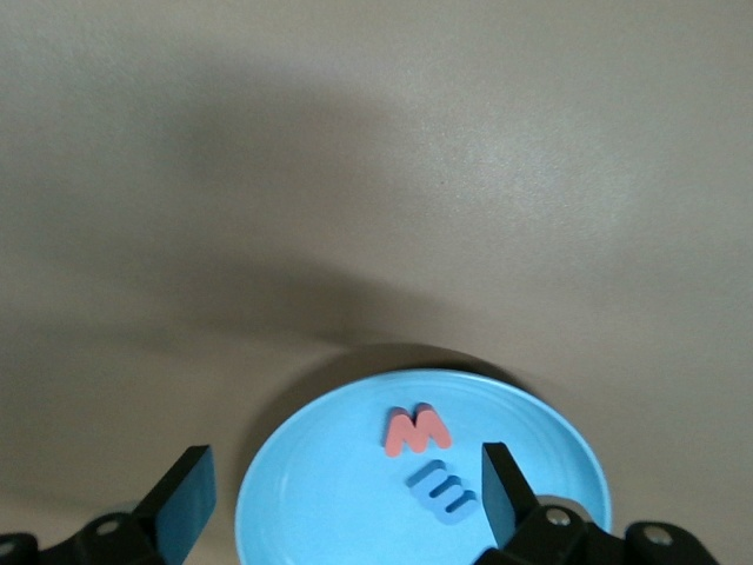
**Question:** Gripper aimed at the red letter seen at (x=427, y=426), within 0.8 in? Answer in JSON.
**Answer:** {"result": false}

